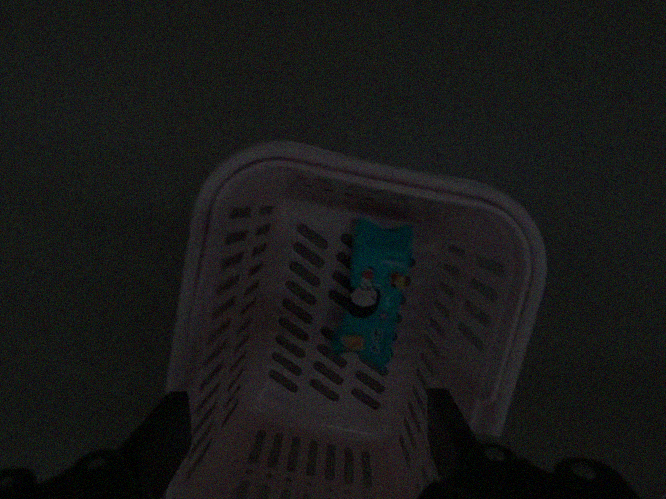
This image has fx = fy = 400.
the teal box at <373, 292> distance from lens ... 34cm
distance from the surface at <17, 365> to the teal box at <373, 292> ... 36cm
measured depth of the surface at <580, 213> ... 36cm
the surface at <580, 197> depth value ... 36cm
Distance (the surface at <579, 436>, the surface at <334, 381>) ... 25cm
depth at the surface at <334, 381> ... 39cm
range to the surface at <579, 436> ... 39cm
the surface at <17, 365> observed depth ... 40cm
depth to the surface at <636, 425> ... 39cm
